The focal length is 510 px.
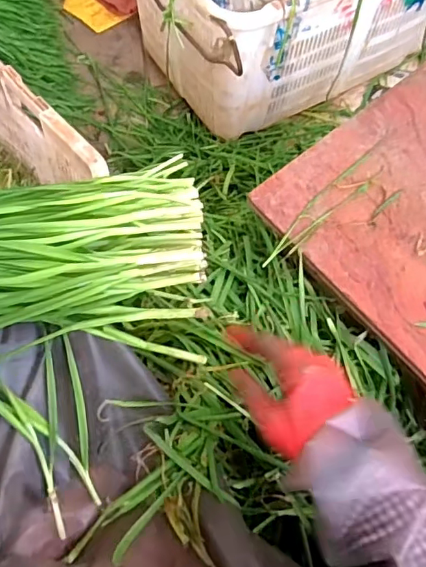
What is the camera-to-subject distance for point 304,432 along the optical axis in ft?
1.26

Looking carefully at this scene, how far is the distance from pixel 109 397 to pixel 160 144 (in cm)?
76.1

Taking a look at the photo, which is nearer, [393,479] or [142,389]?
[393,479]

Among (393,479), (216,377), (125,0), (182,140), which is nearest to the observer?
(393,479)

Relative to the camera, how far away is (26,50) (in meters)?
0.97

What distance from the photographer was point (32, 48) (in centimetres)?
98.8

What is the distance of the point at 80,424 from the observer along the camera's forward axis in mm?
426

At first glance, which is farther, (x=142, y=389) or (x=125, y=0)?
(x=125, y=0)

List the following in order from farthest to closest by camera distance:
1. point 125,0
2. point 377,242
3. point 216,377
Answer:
point 125,0 → point 377,242 → point 216,377

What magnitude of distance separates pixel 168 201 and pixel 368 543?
0.27 metres

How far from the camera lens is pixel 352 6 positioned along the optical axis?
0.93 meters

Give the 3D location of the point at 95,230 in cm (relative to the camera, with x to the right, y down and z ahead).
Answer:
(-8.7, -3.9, 36.6)

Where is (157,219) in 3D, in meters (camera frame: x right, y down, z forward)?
(-0.042, -0.048, 0.368)

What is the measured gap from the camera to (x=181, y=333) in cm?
58.7

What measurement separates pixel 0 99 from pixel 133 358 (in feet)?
1.77

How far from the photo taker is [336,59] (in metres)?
1.03

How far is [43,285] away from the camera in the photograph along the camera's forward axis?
14.37 inches

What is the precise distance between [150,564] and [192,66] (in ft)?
2.87

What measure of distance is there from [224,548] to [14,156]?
761 millimetres

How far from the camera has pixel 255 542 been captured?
45.4 centimetres

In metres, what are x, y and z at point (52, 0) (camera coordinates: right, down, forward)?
(-0.430, -0.760, 1.270)

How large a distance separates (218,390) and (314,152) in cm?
33.4
